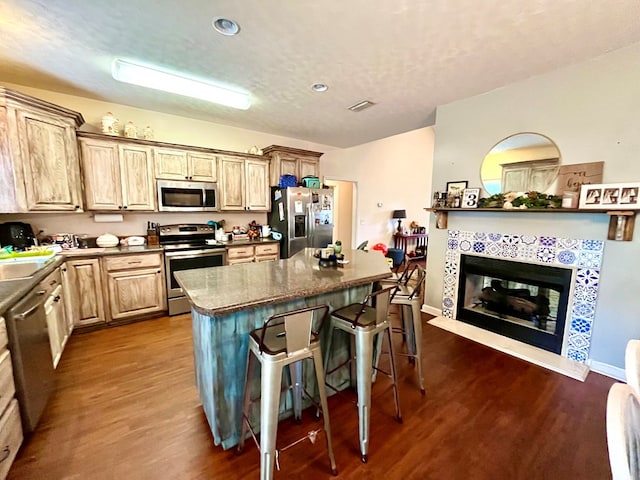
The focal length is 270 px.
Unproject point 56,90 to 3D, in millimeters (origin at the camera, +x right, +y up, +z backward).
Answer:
(-3023, 1715, -3064)

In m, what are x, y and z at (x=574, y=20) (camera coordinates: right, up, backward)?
(1.73, 1.49, -1.82)

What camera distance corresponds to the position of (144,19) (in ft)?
6.03

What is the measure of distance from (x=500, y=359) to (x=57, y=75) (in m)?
5.24

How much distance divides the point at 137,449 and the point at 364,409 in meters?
1.39

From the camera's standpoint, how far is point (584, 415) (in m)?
1.92

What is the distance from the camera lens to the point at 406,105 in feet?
10.9

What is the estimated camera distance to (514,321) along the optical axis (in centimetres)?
298

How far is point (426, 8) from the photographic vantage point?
67.2 inches

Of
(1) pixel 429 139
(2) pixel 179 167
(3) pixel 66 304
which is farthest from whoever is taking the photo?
(1) pixel 429 139

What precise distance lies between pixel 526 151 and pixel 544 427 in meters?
2.46

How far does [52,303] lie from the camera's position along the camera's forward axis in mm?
2254

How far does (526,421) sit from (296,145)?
4.89 m

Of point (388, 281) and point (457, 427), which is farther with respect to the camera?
point (388, 281)

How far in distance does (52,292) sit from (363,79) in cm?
343

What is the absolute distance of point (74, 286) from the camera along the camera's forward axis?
2.86m

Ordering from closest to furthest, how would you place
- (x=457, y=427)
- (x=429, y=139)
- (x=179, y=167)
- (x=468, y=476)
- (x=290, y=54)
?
(x=468, y=476)
(x=457, y=427)
(x=290, y=54)
(x=179, y=167)
(x=429, y=139)

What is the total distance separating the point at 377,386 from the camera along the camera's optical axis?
2.21 m

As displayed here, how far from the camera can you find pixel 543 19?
5.91ft

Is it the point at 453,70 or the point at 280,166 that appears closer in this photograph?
the point at 453,70

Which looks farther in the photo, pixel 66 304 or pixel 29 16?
pixel 66 304

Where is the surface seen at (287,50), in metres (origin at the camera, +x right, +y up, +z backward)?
(-0.27, 1.56, -2.20)

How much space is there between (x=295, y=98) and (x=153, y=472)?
3470mm
